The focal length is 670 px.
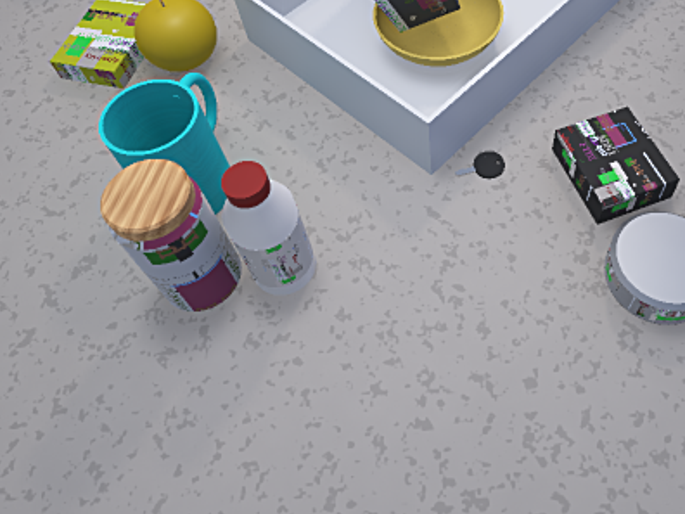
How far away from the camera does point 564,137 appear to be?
554 mm

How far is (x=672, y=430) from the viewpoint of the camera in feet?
1.532

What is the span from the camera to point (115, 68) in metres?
0.671

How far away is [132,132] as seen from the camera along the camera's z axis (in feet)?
1.891

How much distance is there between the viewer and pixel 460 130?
0.578 metres

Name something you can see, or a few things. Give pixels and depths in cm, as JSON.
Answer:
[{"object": "mug", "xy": [165, 120], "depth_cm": 58.8}]
